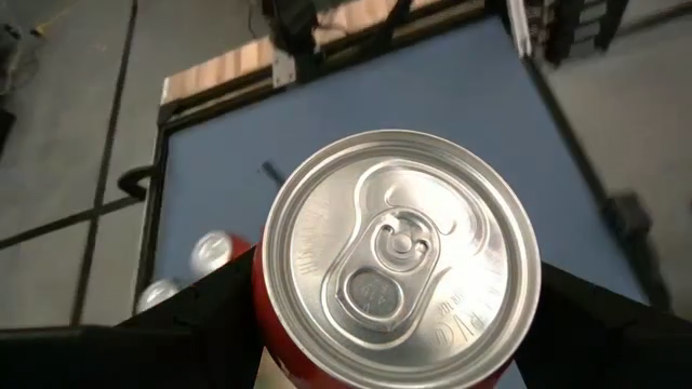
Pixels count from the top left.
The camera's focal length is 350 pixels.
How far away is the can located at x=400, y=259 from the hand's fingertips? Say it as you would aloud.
four centimetres
